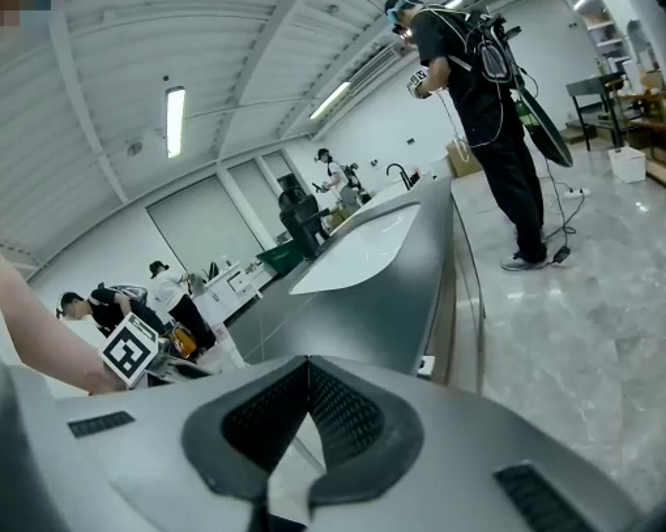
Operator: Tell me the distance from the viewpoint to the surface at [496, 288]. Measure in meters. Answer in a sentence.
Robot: From the viewpoint of this photo, the surface at [496, 288] is 0.991 m away.
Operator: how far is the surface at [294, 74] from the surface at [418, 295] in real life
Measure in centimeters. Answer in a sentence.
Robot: The surface at [418, 295] and the surface at [294, 74] are 362.9 cm apart.
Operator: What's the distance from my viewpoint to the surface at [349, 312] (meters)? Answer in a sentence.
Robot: Looking through the camera, the surface at [349, 312] is about 0.276 m away.
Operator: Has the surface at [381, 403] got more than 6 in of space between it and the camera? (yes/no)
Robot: No.
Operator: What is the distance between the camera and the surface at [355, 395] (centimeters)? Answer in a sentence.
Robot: The camera sees the surface at [355, 395] at a depth of 7.7 cm.
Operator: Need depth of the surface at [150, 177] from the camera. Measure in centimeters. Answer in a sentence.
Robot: The estimated depth of the surface at [150, 177] from the camera is 223.2 cm.
